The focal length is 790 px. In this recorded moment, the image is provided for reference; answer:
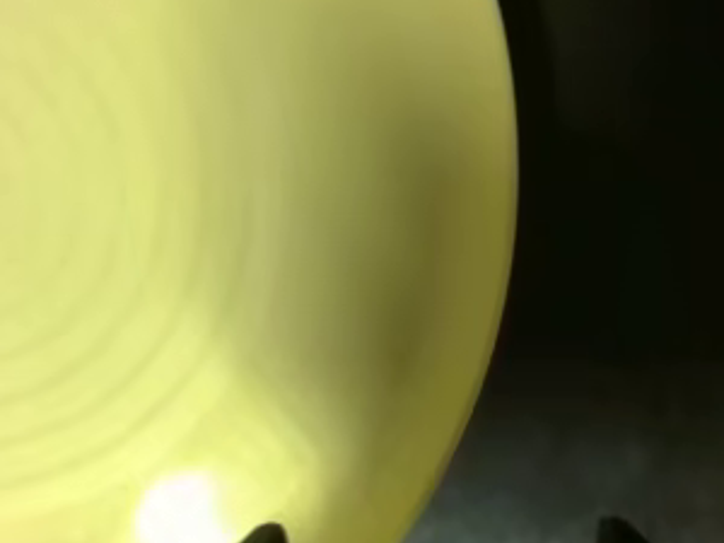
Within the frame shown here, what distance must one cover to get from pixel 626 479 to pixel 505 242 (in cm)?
4.7

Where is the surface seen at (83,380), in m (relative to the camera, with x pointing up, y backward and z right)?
(-0.018, -0.135, -0.046)

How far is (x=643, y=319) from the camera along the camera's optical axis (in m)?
0.13

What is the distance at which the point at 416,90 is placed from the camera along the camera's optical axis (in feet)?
0.39

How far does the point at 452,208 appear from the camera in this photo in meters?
0.12

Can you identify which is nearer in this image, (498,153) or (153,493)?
(498,153)

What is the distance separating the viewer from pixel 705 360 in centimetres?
12.5

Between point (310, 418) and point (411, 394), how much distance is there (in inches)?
0.72

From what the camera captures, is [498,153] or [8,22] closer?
[498,153]

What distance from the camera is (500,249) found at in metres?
0.11

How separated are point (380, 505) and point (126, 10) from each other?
8.9 cm

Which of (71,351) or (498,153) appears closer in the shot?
(498,153)

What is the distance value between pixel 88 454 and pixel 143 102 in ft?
0.20

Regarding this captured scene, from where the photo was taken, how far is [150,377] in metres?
0.13

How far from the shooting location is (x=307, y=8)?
0.412ft

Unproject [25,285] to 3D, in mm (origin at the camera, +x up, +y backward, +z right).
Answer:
(-3, -136, -56)

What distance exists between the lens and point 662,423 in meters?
0.13

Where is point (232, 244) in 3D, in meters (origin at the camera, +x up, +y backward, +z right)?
(0.004, -0.131, -0.021)

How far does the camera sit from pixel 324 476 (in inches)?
5.00

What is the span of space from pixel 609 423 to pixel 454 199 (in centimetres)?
4.6
